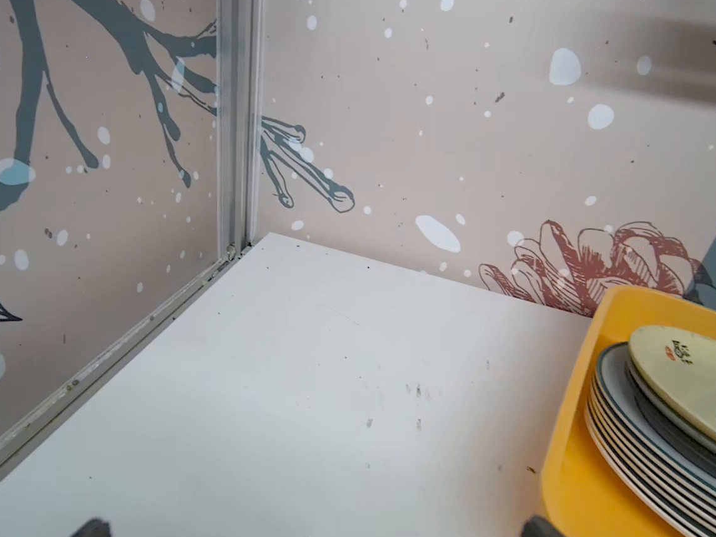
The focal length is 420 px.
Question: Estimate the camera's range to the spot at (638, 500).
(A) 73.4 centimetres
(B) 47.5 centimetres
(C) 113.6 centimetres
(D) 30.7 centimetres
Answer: (D)

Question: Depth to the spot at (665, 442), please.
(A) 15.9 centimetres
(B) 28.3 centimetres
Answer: (B)

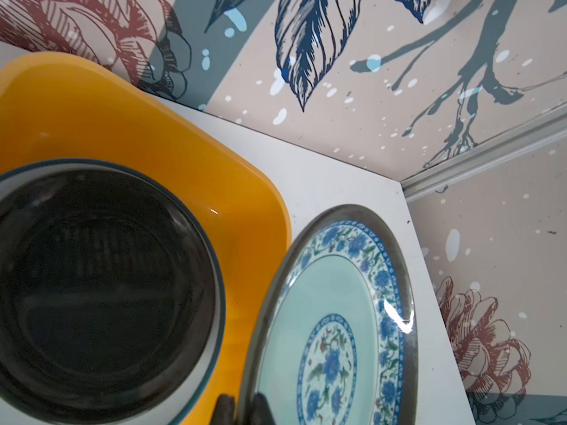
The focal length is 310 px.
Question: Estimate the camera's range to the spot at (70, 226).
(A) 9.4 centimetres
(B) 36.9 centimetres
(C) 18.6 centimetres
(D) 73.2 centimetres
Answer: (C)

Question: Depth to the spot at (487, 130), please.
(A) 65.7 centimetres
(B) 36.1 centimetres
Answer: (A)

